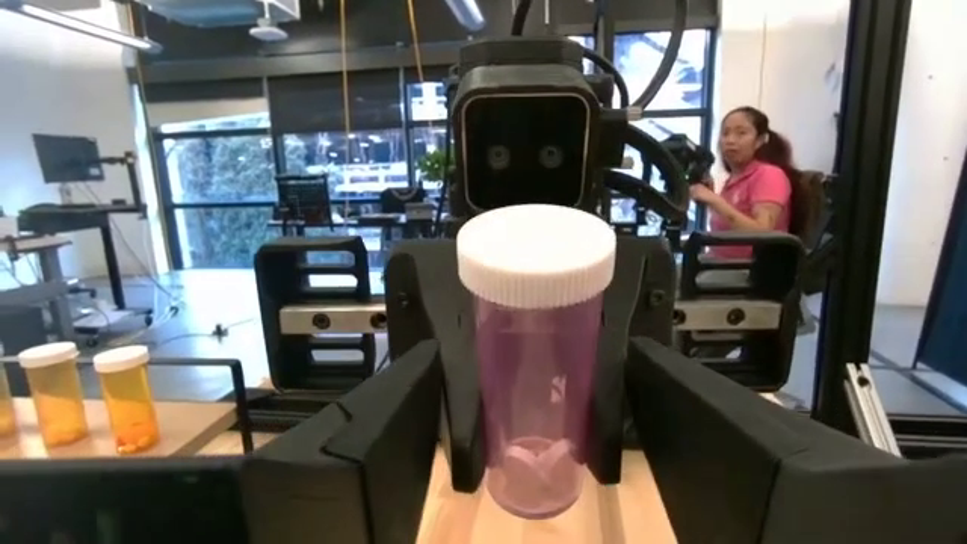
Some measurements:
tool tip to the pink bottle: 0.040 meters
